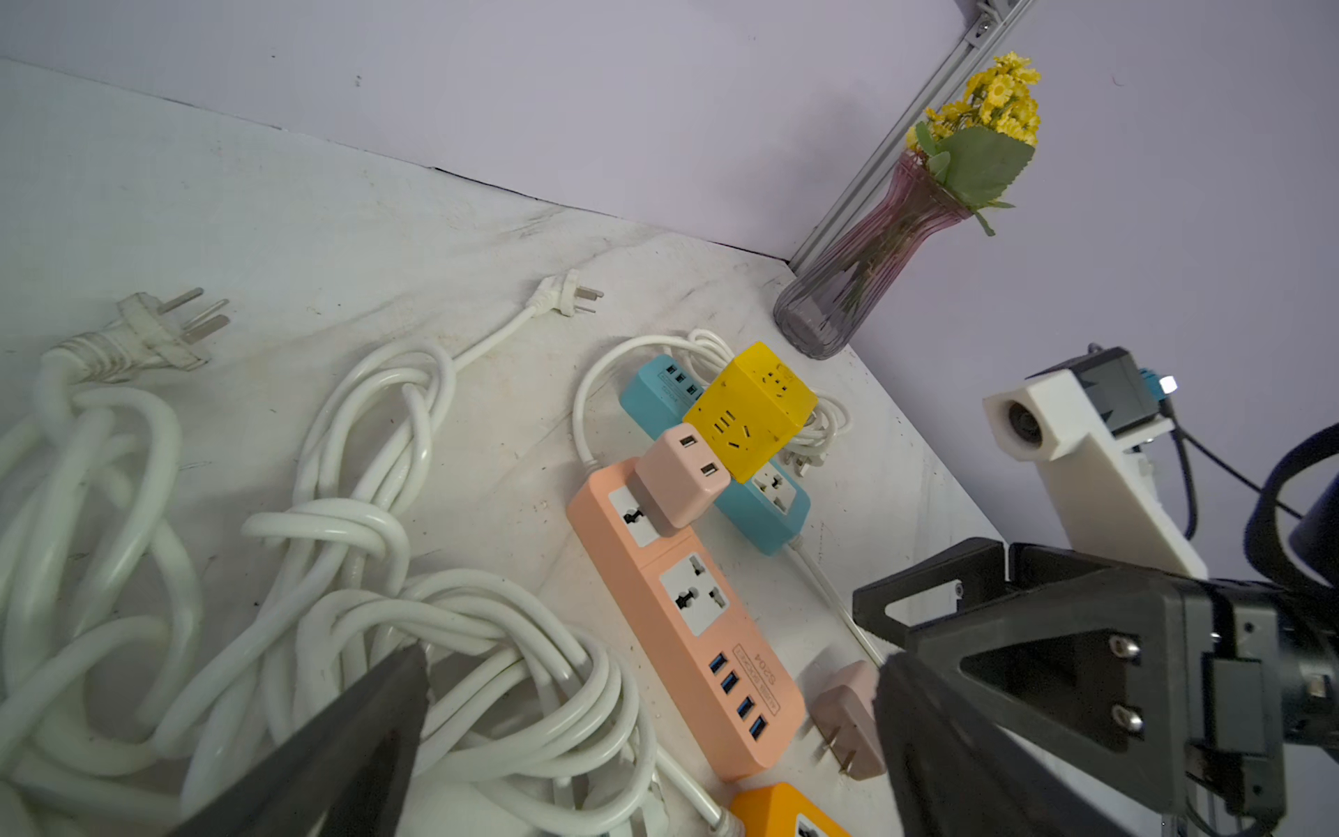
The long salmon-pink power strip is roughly 5.7cm across.
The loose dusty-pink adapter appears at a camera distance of 26.4cm.
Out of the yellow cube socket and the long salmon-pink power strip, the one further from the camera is the yellow cube socket.
